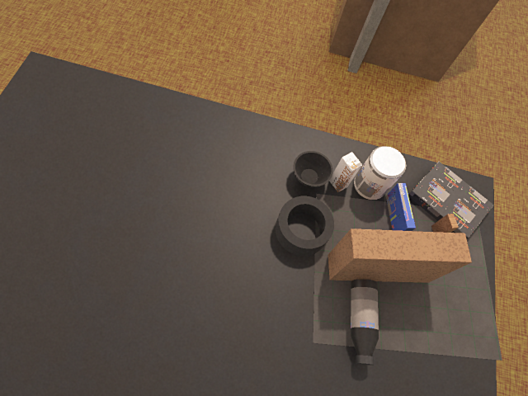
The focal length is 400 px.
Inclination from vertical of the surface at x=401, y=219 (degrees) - 1°
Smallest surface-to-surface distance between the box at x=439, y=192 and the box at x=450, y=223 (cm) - 1.0 cm
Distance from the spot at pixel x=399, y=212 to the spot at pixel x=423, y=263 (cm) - 16.0 cm
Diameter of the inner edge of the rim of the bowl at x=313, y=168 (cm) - 7.7 cm
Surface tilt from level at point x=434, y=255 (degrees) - 0°
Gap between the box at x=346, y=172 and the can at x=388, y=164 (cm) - 1.5 cm
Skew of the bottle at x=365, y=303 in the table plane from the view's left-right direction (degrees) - 84°
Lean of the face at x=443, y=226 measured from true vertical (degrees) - 0°
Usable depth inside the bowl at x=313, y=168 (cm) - 3.7 cm
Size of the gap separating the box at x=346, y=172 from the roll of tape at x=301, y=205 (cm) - 6.8 cm
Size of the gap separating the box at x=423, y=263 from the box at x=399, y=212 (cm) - 4.0 cm
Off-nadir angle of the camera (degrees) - 26°
